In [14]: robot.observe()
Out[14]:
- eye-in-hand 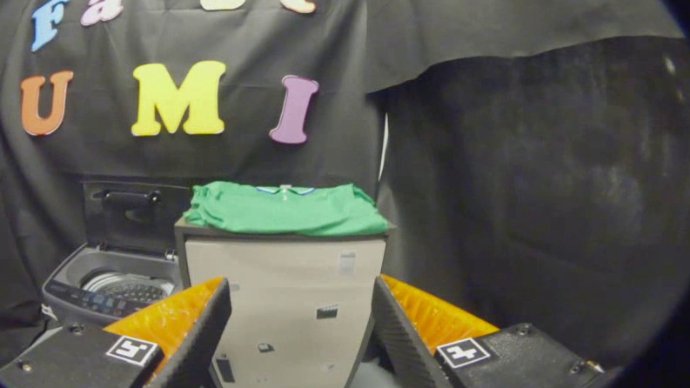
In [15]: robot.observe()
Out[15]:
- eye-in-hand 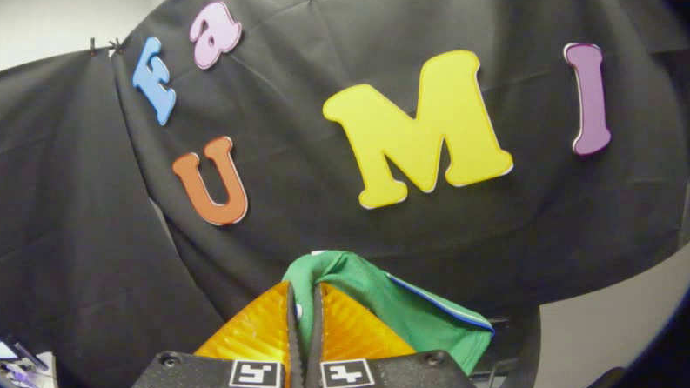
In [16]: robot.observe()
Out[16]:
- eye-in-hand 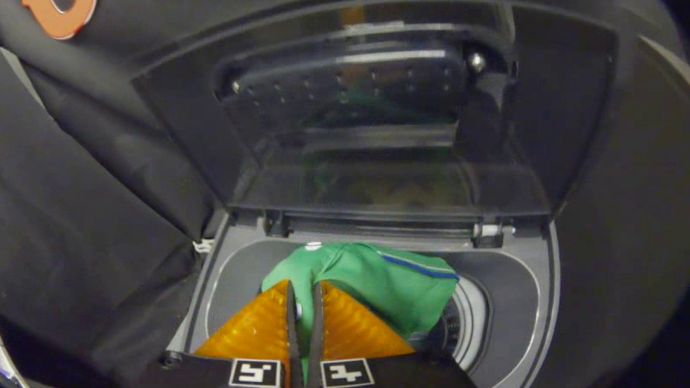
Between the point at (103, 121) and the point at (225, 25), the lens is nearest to the point at (225, 25).
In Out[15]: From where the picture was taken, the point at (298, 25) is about 20.8 in away.
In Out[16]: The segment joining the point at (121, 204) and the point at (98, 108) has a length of 14.7 in.
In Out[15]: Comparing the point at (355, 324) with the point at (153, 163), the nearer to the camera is the point at (355, 324).
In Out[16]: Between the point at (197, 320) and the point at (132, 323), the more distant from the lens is the point at (132, 323).
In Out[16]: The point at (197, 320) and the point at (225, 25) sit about 20.8 in from each other.
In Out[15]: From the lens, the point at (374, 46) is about 19.9 in away.
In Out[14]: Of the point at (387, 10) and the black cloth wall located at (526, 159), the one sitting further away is the point at (387, 10).
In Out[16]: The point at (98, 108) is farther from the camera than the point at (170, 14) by 7.4 in.
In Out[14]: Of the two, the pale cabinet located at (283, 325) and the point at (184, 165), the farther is the point at (184, 165).
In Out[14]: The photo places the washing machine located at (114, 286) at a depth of 20.5 in.
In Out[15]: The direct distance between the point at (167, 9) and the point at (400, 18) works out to 34.0 in.
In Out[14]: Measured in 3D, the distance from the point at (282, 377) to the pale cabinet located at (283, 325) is 8.8 in.
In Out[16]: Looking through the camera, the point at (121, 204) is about 27.6 in away.
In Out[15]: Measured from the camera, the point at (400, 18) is 18.2 in away.
